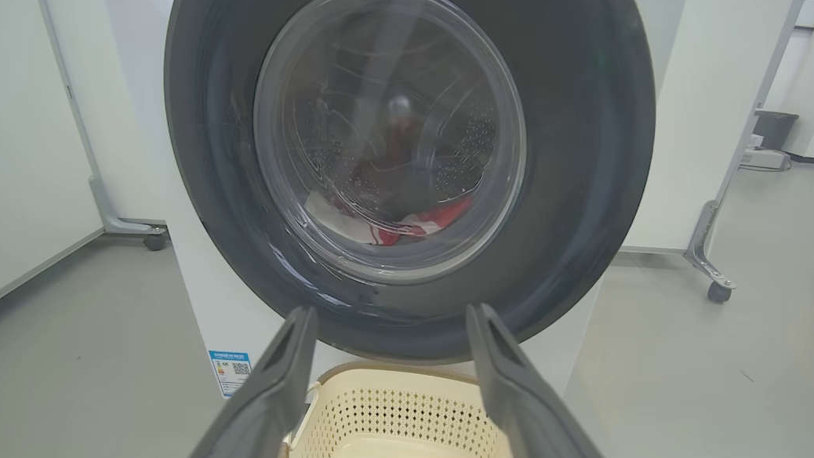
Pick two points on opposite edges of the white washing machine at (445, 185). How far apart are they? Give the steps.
Actual size ≈ 51.9 cm
Opposite edges: (165, 185), (643, 185)
Size in pixels = 643 - 165 = 478 px
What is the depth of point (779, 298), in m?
1.020
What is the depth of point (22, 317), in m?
0.873
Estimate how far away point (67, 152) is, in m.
1.001
